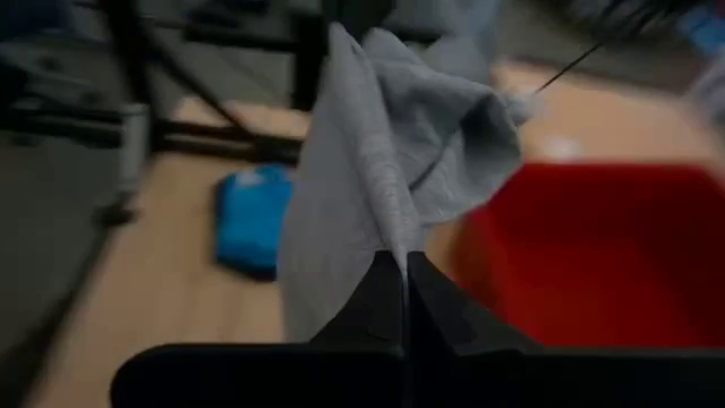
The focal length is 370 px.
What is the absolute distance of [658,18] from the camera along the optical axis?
12.814 feet

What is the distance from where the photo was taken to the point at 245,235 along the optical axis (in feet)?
1.875

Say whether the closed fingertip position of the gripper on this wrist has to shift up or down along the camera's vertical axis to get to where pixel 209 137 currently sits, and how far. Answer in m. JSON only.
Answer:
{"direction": "up", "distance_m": 0.161}

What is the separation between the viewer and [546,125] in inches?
41.65

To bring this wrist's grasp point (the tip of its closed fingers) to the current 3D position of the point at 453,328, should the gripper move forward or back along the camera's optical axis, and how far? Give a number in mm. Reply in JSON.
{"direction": "back", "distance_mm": 44}

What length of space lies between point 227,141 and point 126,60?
9.11 inches

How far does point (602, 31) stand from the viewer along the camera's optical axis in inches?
159.84

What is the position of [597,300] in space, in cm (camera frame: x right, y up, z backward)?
(38.7, -15.9, -61.3)

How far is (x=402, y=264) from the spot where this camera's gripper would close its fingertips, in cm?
1.2

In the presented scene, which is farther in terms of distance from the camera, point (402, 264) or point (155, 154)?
point (155, 154)

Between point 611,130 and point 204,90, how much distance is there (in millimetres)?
1140

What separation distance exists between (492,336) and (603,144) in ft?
3.985

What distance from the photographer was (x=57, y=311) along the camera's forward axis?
1.650 feet

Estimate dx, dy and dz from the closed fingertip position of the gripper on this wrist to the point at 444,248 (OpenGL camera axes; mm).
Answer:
(141, -64, -609)

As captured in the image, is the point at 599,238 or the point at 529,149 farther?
the point at 529,149

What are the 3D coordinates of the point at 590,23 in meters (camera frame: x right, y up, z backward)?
(2.526, 2.061, -4.110)

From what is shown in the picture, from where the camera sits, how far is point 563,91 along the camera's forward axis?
48.52 inches

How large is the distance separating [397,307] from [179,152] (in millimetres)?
778

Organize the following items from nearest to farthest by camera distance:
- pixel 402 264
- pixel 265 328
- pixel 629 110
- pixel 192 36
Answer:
pixel 402 264 → pixel 265 328 → pixel 192 36 → pixel 629 110

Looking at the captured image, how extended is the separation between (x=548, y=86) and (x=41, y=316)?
4.570 feet

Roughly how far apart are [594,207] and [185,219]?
0.711 m

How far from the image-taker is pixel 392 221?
0.102 metres

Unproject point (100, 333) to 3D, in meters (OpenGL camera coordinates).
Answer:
(-0.364, -0.174, -0.498)

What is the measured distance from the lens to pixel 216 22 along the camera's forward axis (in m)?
0.962

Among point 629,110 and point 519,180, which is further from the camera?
point 629,110

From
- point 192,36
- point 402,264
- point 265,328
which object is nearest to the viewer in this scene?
point 402,264

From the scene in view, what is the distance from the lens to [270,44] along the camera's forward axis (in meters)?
0.977
